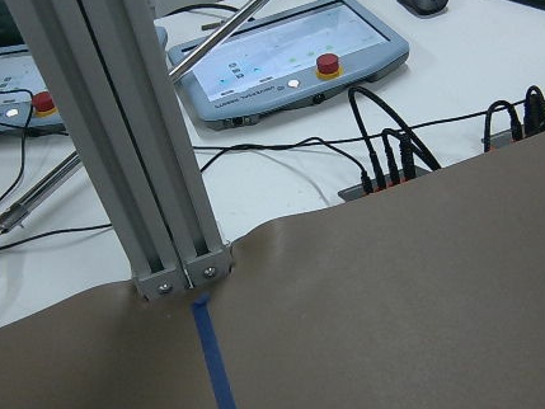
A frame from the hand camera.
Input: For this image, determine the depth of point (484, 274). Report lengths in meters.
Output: 0.397
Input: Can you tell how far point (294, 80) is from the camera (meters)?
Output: 0.775
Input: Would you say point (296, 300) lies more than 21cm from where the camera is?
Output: Yes.
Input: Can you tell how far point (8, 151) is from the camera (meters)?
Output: 0.823
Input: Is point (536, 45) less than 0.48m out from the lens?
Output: No.
